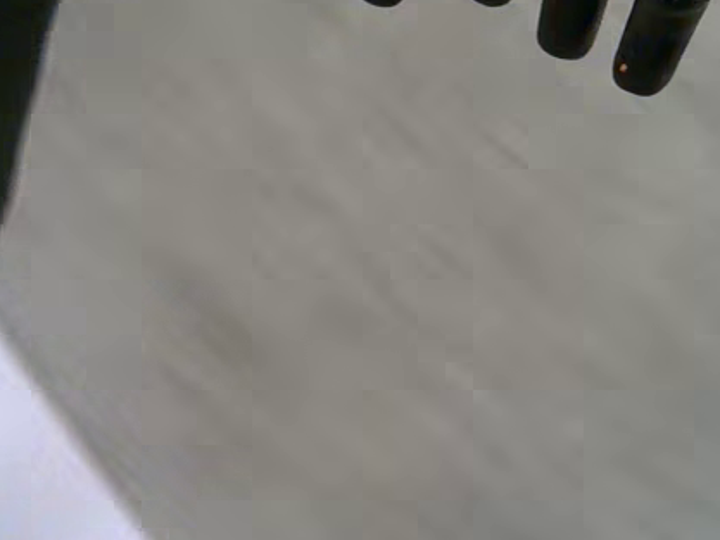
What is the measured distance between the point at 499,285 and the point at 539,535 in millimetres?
221

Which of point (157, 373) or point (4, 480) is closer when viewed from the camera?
point (4, 480)

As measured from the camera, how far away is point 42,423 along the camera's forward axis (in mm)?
564

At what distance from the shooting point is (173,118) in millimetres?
569

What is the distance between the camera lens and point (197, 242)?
57.8 centimetres

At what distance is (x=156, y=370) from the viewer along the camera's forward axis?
588 millimetres

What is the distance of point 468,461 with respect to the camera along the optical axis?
59.0 cm

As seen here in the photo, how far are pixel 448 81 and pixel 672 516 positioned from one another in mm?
419

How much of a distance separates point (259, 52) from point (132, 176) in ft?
0.495

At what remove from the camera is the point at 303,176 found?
0.572 meters

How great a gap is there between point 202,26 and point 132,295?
0.774 ft

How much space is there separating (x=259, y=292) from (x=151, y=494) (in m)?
0.203

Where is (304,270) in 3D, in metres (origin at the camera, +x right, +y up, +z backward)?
(-0.047, 0.000, -0.578)

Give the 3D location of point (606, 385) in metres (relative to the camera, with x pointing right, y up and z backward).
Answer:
(0.210, -0.098, -0.582)

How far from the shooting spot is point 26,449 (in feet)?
1.721

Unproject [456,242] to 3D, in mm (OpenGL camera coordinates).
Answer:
(81, 24, -574)

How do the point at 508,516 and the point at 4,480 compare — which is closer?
the point at 4,480

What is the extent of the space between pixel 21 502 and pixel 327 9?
0.444 m

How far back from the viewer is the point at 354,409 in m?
0.588

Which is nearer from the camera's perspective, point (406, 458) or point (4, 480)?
point (4, 480)

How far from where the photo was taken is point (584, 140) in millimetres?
565
